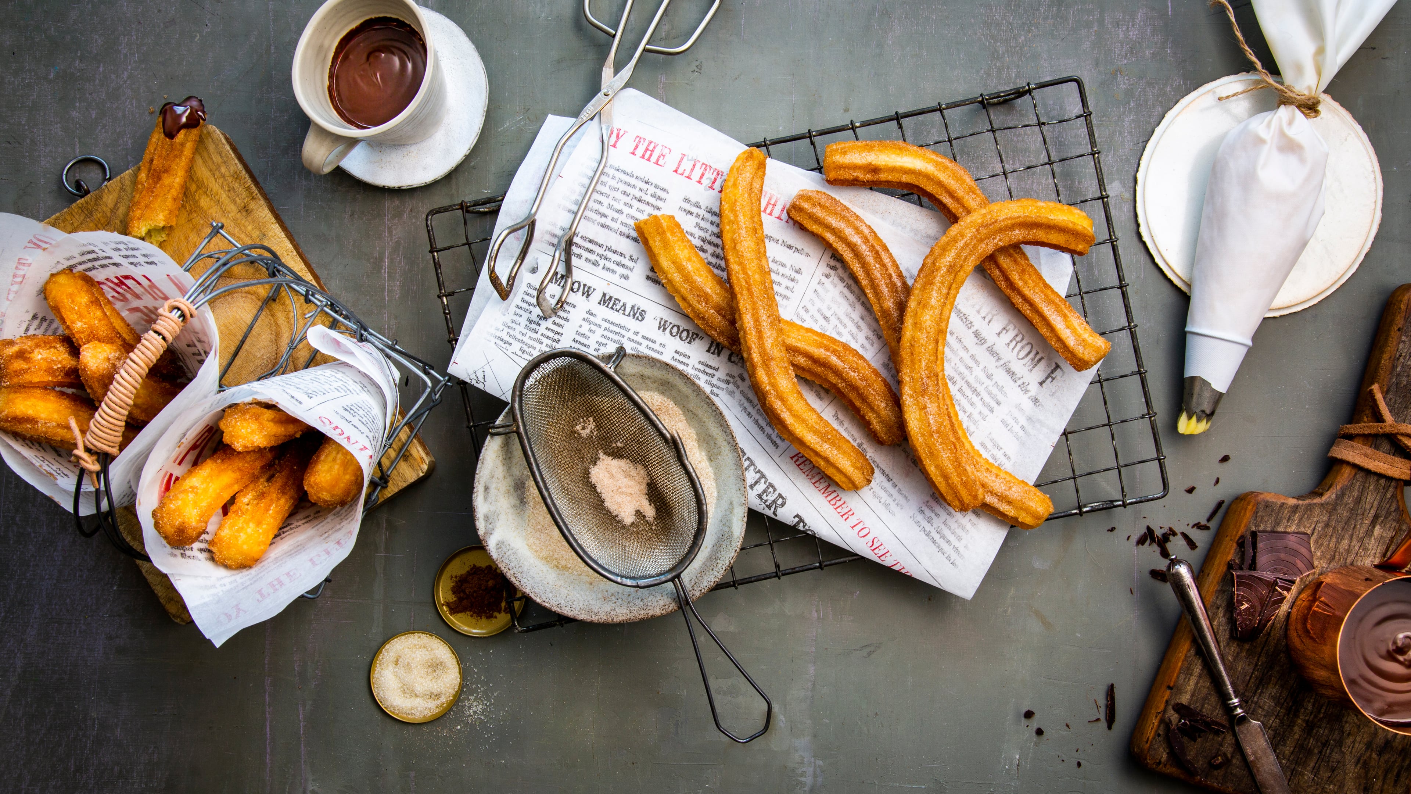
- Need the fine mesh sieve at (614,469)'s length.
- 0.256 metres
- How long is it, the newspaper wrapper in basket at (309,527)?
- 0.169 metres
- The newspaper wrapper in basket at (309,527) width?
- 0.113 metres
